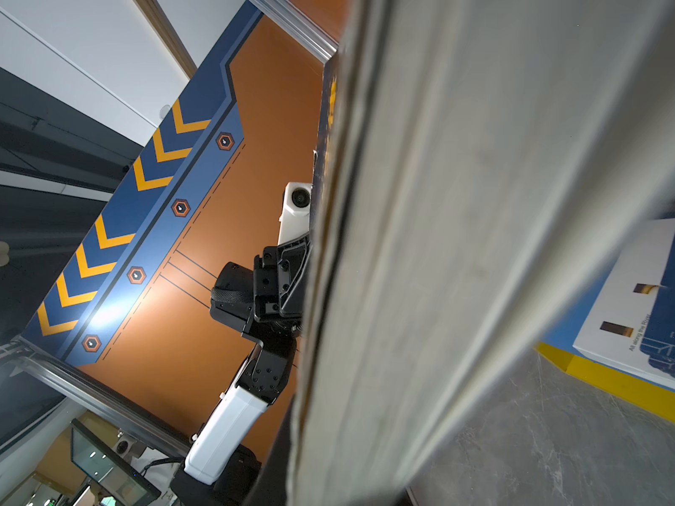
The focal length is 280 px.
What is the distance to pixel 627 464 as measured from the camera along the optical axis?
0.38 m

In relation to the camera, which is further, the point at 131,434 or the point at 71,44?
the point at 71,44

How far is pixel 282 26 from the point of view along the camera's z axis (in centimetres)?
72.3

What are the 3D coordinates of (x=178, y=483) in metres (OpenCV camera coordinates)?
(-0.230, 0.310, 0.408)

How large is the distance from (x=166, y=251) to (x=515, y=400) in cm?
83.5

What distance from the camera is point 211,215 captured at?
0.73 m

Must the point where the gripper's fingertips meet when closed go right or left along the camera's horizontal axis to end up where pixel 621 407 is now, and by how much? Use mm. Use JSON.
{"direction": "right", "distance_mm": 402}

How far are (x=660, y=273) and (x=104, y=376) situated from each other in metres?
1.06

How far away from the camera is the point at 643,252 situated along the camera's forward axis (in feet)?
1.11

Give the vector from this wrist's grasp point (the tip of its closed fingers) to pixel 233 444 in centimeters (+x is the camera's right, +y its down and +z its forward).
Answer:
(-13.8, 19.8, 29.6)

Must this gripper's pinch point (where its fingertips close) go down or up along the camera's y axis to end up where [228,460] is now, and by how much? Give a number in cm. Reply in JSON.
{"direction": "down", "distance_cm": 25.4}

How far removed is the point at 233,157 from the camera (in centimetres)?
72.8

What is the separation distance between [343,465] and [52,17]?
2167mm

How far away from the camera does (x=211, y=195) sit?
2.382ft

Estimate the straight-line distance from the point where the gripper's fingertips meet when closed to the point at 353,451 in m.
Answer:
0.03

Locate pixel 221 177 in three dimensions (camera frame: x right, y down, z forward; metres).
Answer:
(-0.304, -0.185, 0.727)

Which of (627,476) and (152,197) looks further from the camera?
(152,197)

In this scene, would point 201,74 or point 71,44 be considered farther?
point 71,44

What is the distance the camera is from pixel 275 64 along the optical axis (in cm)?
72.9

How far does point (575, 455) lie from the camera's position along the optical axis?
1.411 ft

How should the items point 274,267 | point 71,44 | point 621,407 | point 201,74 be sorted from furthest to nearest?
point 71,44, point 201,74, point 621,407, point 274,267

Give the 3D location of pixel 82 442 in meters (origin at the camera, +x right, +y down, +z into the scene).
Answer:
(-0.513, 0.357, 0.559)

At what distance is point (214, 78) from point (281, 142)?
223 mm

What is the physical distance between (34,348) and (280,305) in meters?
0.84

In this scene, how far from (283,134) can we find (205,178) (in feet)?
0.76

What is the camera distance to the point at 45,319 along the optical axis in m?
0.69

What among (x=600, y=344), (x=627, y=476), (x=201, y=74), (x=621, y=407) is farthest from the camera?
(x=201, y=74)
